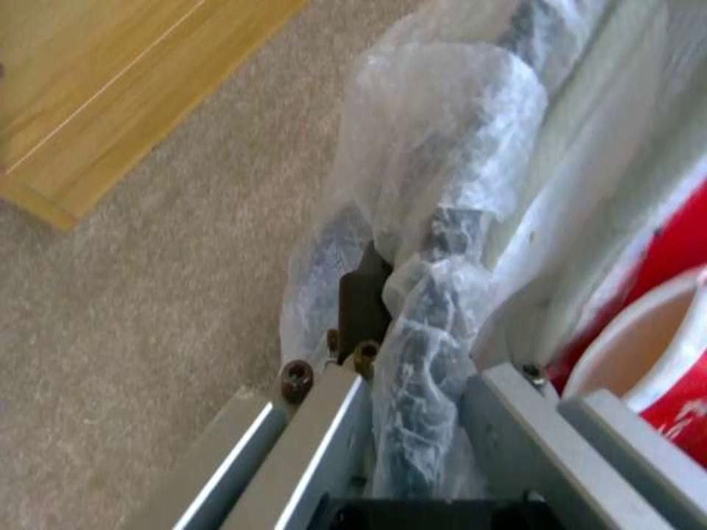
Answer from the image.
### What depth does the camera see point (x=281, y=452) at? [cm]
~7.5 cm

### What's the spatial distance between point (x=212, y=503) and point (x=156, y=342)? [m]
~0.349 m

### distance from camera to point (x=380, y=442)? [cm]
~9.5 cm

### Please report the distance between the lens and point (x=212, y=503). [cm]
~6.8 cm

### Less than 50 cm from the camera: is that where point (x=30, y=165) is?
yes

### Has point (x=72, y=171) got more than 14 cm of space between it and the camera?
yes

